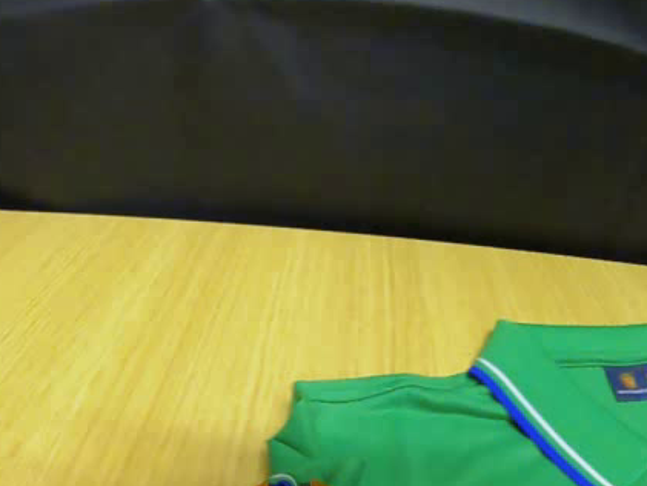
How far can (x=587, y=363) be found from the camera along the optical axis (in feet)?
0.74

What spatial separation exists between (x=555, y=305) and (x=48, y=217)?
1.239ft

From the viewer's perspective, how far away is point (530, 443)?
186mm

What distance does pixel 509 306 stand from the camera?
0.28 m

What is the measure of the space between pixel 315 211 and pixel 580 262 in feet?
0.68

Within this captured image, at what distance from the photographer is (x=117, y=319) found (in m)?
0.24

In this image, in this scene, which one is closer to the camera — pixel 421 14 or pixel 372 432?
pixel 372 432

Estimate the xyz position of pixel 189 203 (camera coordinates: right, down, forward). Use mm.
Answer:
(-100, -35, 358)

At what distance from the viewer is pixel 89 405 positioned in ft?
0.60

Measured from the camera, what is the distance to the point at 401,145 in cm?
31.9

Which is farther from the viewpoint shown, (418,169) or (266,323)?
(418,169)

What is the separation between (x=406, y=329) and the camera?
0.26 meters

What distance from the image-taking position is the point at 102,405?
0.18 meters

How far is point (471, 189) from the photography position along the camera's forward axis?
334 mm

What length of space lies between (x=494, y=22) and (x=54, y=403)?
336 mm

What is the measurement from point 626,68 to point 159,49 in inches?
12.29

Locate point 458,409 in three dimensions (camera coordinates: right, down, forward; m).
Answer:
(0.062, 0.084, 0.204)

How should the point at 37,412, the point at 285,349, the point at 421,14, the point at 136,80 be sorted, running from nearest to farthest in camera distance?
the point at 37,412
the point at 285,349
the point at 421,14
the point at 136,80

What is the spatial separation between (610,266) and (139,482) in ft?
1.17

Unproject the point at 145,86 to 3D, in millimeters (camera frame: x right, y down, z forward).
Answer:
(-118, -123, 304)

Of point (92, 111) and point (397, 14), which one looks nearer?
point (397, 14)

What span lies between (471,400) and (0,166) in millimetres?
401

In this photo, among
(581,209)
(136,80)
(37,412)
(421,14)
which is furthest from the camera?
(581,209)
